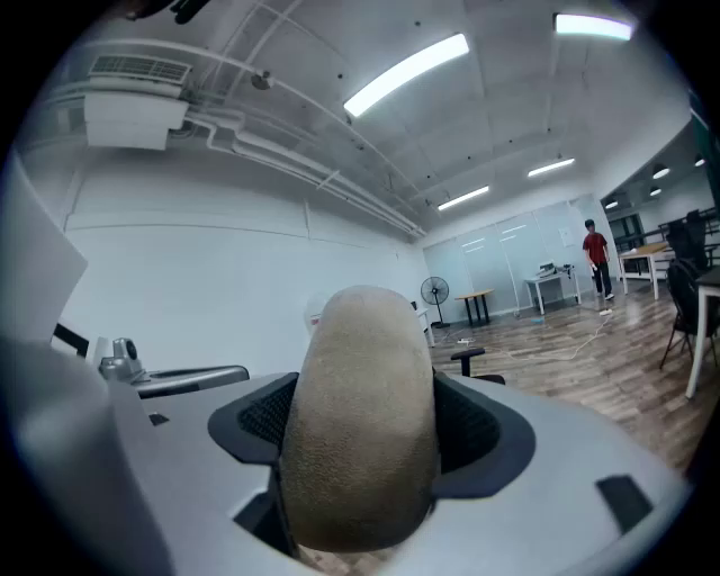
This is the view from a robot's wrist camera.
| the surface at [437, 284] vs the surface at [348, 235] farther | The surface at [437, 284] |
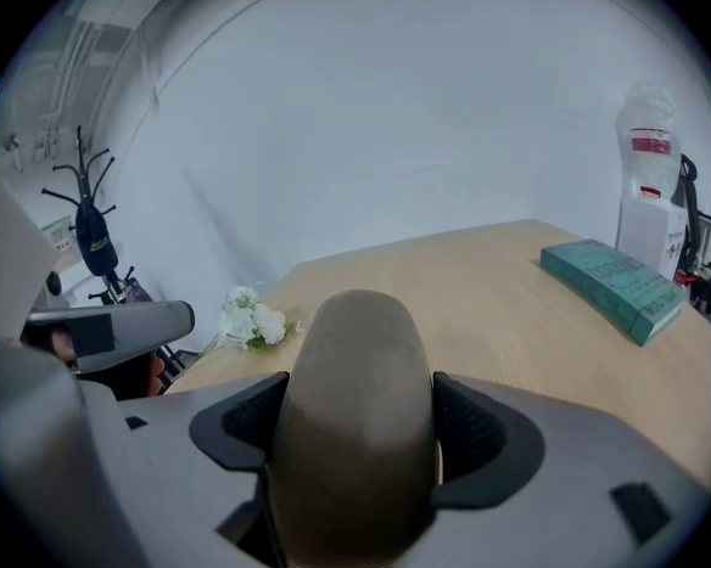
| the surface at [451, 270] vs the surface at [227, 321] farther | The surface at [451, 270] |
